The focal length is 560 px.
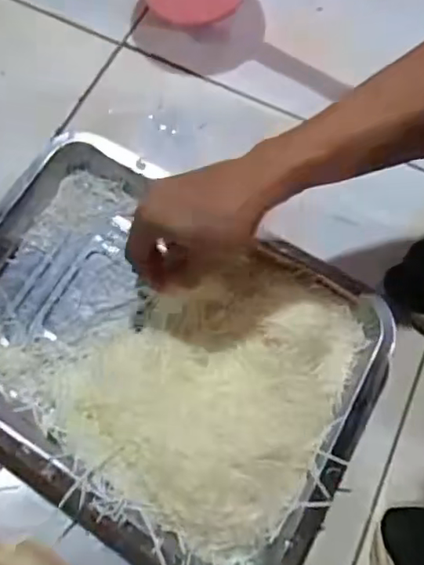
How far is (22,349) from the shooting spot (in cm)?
49.0

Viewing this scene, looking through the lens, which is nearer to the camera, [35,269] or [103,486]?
[103,486]

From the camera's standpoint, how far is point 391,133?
1.221ft

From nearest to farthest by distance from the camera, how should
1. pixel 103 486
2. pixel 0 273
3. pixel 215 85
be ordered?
1. pixel 103 486
2. pixel 0 273
3. pixel 215 85

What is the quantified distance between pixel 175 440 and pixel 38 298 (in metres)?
0.171

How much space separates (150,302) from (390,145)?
24.1cm

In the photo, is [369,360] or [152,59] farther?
[152,59]

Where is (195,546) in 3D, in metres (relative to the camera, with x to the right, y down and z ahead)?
(-0.014, 0.183, 0.440)

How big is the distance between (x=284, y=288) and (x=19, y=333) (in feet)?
0.762

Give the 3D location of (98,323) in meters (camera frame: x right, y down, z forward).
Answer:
(-0.101, 0.034, 0.503)

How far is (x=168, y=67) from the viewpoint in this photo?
1.885 ft

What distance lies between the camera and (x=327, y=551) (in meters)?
0.477

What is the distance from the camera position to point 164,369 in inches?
18.88

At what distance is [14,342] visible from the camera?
0.491 meters

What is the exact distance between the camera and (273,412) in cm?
45.9

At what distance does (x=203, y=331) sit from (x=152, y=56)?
11.97 inches

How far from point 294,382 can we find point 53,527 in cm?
21.8

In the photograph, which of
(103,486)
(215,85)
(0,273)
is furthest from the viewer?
(215,85)

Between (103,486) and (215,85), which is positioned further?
(215,85)

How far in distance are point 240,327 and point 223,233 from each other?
0.123 meters

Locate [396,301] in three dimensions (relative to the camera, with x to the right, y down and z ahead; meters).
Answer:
(0.155, 0.012, 0.505)

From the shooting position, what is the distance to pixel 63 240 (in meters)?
0.511

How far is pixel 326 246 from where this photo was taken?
0.538m
